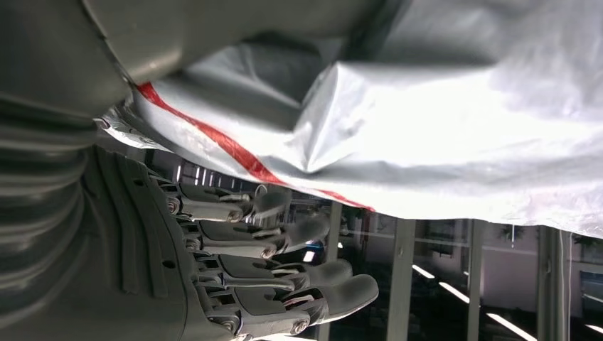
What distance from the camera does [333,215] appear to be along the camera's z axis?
9.311 ft

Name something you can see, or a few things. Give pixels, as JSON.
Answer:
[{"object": "parcel", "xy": [441, 121]}]
